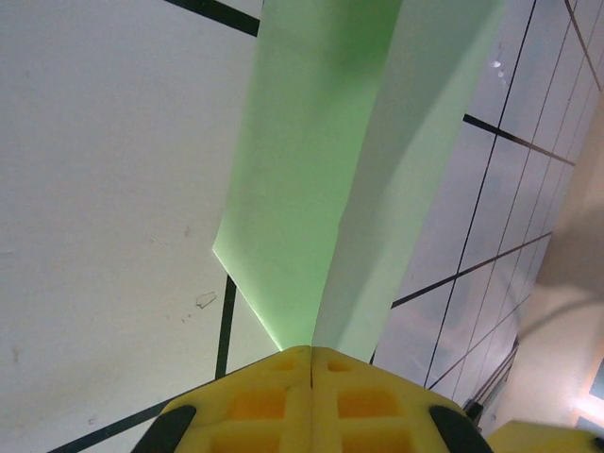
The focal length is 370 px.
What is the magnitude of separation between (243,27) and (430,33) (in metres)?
0.094

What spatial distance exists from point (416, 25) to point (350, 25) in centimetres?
4.2

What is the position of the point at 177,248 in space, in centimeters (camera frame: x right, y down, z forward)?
(-3.0, 0.5, 9.1)

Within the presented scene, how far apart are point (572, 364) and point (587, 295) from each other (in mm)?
118

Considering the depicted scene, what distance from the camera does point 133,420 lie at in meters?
0.096

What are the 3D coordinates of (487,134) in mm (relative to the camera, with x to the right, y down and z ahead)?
(114, -57, 226)

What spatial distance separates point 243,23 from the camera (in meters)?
0.086

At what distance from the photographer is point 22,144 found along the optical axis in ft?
0.205

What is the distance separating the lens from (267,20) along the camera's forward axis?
0.090 m

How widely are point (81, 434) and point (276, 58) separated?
0.102 meters

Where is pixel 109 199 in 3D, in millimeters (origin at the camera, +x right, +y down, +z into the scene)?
(-39, -6, 76)

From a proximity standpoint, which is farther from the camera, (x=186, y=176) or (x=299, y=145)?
(x=299, y=145)

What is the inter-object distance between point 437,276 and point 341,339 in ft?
0.325

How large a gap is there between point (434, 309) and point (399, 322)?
52 mm

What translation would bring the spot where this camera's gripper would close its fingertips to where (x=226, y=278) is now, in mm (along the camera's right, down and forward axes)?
(-22, -20, 11)

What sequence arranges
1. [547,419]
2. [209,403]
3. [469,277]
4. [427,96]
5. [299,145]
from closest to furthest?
[209,403]
[299,145]
[427,96]
[469,277]
[547,419]

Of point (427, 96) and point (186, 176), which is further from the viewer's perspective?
point (427, 96)

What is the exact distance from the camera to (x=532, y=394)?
2.115ft

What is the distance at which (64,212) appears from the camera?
70 millimetres

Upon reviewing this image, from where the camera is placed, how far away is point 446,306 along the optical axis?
26.7cm

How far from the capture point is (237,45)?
0.086 metres

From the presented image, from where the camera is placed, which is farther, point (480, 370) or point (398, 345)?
point (480, 370)

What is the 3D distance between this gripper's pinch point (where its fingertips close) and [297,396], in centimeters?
2.7

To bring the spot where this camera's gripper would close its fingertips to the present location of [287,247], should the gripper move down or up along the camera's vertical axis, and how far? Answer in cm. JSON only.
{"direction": "up", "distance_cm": 2.8}

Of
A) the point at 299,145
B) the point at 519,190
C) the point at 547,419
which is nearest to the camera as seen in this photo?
the point at 299,145

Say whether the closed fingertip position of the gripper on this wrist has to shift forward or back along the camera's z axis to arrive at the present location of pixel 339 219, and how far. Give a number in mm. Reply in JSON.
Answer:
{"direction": "forward", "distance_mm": 40}

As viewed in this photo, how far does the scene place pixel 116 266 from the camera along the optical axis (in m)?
0.081
